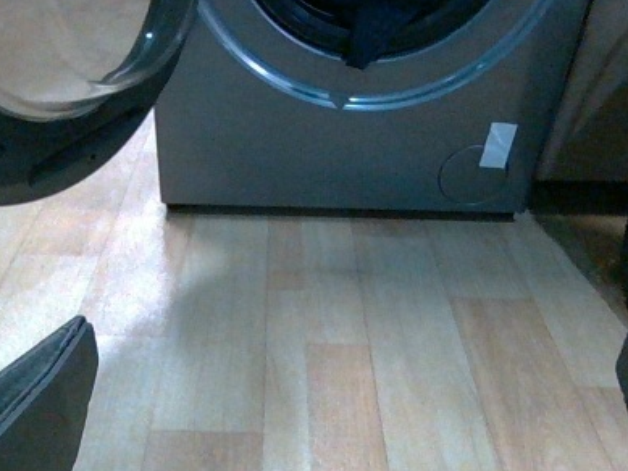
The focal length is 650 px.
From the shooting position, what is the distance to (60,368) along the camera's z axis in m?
0.086

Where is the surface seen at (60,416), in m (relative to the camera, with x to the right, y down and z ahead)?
(-0.035, 0.025, 0.088)

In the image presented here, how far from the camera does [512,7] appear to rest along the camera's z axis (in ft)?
3.007

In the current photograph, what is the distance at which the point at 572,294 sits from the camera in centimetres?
100.9

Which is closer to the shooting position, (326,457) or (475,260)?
(326,457)

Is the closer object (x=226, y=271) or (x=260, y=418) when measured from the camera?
(x=260, y=418)

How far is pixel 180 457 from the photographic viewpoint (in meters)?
0.704

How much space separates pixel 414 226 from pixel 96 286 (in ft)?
1.749

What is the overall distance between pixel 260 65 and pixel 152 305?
1.252 feet

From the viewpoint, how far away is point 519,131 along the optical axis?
105.6 centimetres

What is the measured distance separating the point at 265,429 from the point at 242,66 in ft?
1.686

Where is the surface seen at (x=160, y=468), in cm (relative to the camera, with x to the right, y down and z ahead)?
(-16.5, 25.1, 69.0)

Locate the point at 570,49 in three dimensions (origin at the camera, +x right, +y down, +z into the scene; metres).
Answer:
(0.384, -0.279, 0.970)

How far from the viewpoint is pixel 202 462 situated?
0.701m

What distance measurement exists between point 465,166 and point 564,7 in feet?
0.948

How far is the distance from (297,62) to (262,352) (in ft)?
1.391

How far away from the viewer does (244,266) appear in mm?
985

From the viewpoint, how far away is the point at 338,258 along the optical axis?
1.021 meters

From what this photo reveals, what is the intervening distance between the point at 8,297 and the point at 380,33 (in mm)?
646

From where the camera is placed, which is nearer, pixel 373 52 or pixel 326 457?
pixel 326 457

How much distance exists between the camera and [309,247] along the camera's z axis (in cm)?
103.9
